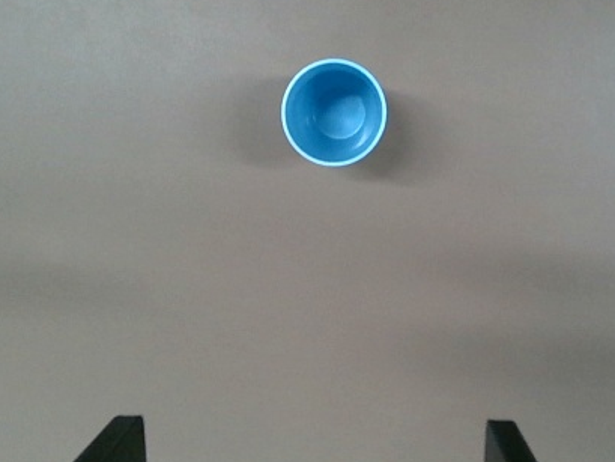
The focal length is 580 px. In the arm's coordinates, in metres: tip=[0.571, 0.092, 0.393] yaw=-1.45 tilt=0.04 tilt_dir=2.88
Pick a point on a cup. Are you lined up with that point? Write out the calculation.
Cup: at (333, 106)
Spot straight below the gripper: (349, 219)
Gap right in the image ≈ -0.014 m
Gap up in the image ≈ 0.106 m
Image right, in the arm's axes = (cos(yaw), sin(yaw)) = (cos(-1.45), sin(-1.45)) = (0.121, -0.993)
Image up, in the arm's axes = (-sin(yaw), cos(yaw)) = (0.993, 0.121)
Move = gap right × image right + gap up × image up = -0.014 × (0.121, -0.993) + 0.106 × (0.993, 0.121) = (0.104, 0.027) m
New position = tip + move = (0.571, 0.092) + (0.104, 0.027) = (0.675, 0.119) m
Distance to move = √(0.104² + 0.027²) = 0.107 m
Lined up (within 0.02 m)? 0.107 ≥ 0.02, so no
